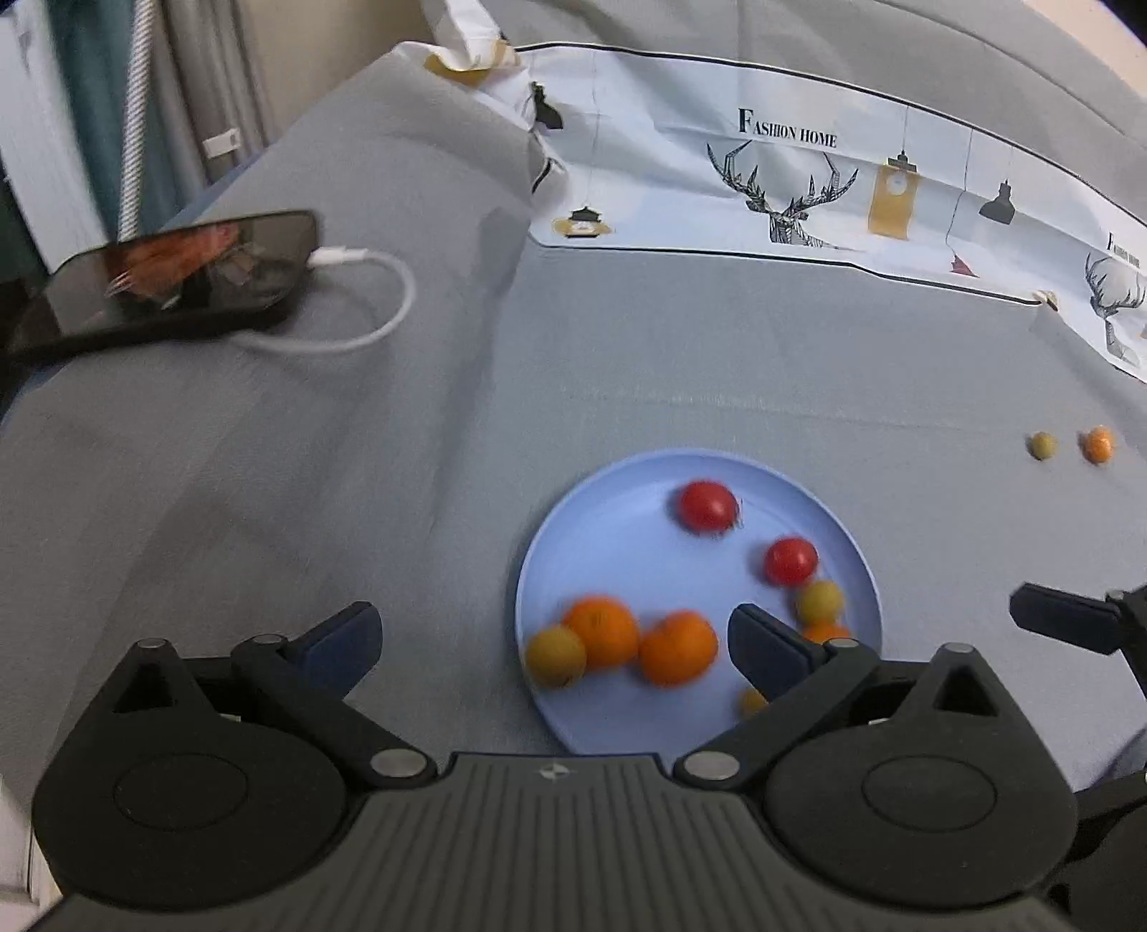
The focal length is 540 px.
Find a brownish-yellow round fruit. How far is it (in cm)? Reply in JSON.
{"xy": [555, 652], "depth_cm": 23.2}
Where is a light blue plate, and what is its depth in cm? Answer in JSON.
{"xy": [611, 538], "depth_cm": 29.5}
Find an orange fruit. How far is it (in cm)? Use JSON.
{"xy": [603, 622], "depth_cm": 24.3}
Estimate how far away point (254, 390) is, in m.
0.175
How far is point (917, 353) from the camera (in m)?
0.416
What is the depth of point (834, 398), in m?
0.382
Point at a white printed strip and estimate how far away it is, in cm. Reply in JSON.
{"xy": [838, 173], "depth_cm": 49.7}
